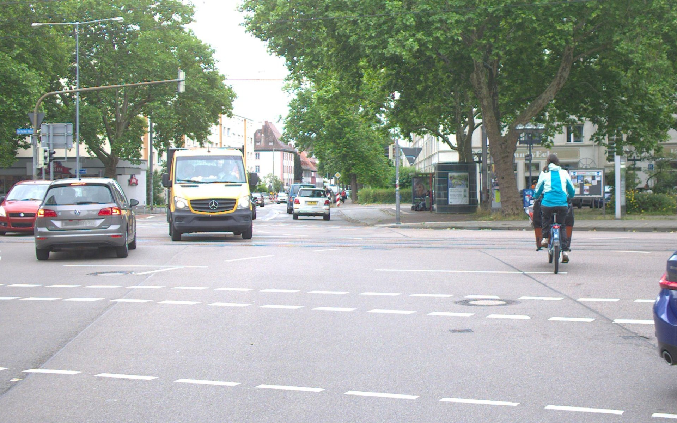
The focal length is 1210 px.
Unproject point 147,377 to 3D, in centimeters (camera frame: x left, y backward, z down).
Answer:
(149, -955, 134)

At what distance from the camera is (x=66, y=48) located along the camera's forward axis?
70.7 metres

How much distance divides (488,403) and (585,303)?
640 cm

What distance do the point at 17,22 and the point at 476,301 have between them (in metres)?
58.8

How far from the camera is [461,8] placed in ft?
148

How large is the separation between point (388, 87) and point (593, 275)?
49.6m

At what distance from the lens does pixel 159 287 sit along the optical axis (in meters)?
17.2

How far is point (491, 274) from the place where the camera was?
61.4ft

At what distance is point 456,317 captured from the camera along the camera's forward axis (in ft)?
43.8

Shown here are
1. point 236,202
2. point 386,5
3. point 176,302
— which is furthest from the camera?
point 386,5

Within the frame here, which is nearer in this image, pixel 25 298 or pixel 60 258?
pixel 25 298

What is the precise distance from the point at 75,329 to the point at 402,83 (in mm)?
53428

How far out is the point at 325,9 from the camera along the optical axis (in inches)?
1885

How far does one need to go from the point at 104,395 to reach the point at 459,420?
2611mm

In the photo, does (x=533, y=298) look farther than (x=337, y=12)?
No

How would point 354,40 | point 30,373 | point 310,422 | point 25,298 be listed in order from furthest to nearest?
point 354,40 → point 25,298 → point 30,373 → point 310,422

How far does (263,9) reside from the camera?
49582 millimetres

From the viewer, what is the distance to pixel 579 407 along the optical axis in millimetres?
8255

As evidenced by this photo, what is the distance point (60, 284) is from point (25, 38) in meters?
53.3

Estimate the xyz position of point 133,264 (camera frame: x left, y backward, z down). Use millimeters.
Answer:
(3639, -21712, 1031)

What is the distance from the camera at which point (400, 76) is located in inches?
2567

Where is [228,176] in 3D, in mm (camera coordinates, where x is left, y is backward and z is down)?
(2850, -31882, -818)

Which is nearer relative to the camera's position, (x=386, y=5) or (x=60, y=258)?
(x=60, y=258)
